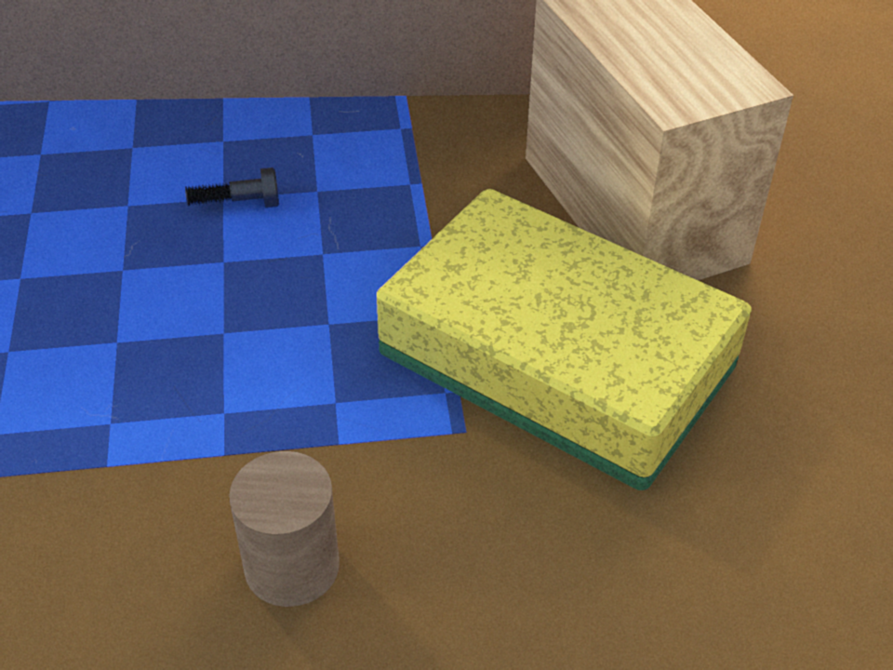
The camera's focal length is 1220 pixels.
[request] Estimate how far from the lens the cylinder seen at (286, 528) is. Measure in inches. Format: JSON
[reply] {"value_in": 12.8}
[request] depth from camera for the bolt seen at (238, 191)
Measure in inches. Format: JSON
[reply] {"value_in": 18.2}
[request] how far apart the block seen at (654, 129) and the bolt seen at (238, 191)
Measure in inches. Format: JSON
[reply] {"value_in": 6.4}
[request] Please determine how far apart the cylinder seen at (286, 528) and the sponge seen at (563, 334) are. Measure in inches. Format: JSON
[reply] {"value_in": 4.4}
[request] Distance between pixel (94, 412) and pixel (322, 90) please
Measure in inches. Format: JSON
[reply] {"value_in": 7.4}
